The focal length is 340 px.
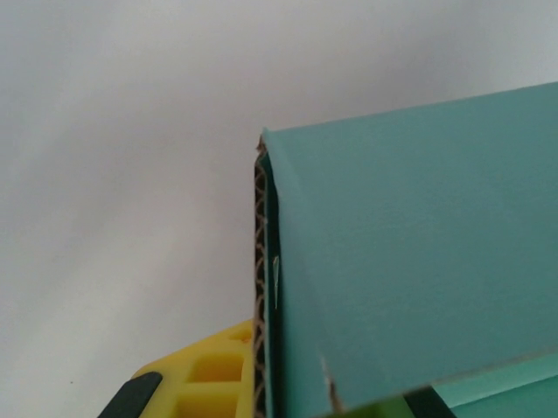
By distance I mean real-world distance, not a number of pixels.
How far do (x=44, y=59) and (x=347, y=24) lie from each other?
15.9cm

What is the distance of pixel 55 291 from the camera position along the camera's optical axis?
0.20 metres

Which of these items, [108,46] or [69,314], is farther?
[69,314]

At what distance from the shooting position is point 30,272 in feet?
0.65

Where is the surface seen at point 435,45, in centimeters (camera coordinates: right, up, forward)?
(7.9, 8.2, 17.2)

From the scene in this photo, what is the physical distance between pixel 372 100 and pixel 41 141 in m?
0.18

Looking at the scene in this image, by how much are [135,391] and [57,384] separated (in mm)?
198

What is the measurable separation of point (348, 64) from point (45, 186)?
0.18 m

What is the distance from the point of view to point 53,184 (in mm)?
188

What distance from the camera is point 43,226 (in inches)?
7.57

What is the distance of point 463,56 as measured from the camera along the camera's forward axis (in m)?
0.17

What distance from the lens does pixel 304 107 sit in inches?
7.03

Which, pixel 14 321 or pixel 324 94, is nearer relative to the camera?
pixel 324 94

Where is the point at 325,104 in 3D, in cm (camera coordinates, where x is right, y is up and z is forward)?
(2.4, 5.4, 17.8)

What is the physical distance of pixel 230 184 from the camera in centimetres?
18.6

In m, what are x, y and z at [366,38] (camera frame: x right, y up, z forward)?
(0.044, 0.086, 0.173)

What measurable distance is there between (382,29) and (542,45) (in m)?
0.08

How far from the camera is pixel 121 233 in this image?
19.2cm

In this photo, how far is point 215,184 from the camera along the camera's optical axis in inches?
7.33

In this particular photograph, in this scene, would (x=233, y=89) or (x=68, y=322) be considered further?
(x=68, y=322)

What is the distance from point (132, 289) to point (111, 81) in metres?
0.12
